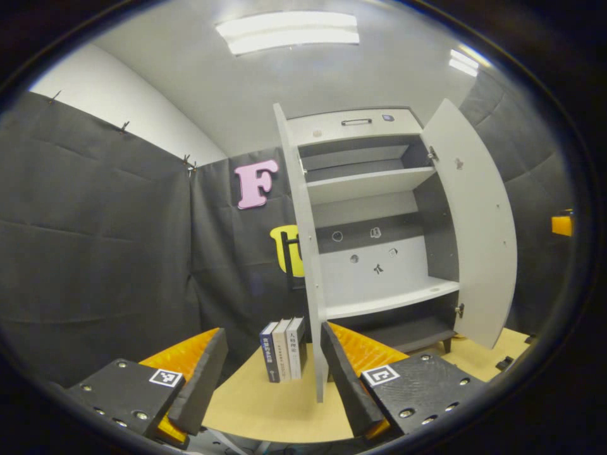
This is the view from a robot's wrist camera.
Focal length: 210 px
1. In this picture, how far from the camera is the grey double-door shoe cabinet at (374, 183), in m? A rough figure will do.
0.67 metres.
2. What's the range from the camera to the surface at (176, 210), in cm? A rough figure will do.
It's roughly 103 centimetres from the lens.
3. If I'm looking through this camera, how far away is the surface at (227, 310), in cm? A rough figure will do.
The camera is 103 centimetres from the surface at (227, 310).
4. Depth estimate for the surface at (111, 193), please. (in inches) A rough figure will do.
Close to 23 inches.
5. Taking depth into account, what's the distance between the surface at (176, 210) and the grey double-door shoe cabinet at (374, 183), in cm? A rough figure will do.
It's about 107 centimetres.
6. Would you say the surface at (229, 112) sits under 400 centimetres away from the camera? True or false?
True
